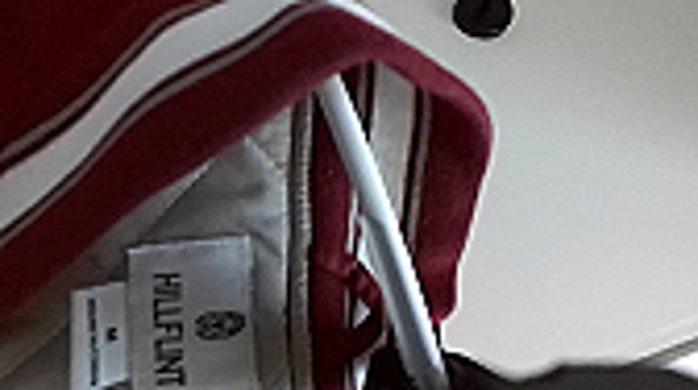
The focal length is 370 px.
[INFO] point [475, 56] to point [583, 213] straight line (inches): 5.1
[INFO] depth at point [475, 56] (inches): 10.3
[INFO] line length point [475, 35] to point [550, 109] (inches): 2.9
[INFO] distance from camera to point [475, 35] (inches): 10.4
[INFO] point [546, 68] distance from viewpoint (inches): 10.2
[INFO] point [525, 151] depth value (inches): 9.8
